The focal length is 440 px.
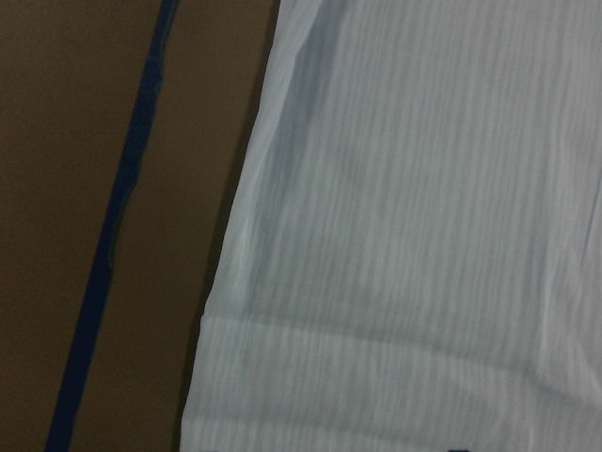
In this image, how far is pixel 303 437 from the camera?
0.18 meters

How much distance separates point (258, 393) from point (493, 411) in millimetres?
101

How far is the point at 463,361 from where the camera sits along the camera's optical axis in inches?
7.37

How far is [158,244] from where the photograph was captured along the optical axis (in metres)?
0.19

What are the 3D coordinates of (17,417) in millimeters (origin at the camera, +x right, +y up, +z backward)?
(-120, -80, -184)

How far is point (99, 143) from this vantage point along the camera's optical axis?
7.53 inches

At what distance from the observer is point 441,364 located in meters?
0.19

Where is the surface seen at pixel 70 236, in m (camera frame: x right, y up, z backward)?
(-0.100, -0.004, -0.189)

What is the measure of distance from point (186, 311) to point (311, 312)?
0.05m

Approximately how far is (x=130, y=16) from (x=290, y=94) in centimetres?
8.0

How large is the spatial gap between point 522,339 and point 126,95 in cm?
20.2

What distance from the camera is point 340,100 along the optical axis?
19.2 cm

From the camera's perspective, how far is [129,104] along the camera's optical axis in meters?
0.19

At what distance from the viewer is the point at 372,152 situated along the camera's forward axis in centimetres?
19.0

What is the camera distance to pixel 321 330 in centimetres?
18.7

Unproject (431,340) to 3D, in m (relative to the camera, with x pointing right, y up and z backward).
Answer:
(0.055, -0.048, -0.186)

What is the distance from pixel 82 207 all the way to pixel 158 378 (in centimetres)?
8.0

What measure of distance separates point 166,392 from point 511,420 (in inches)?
5.80
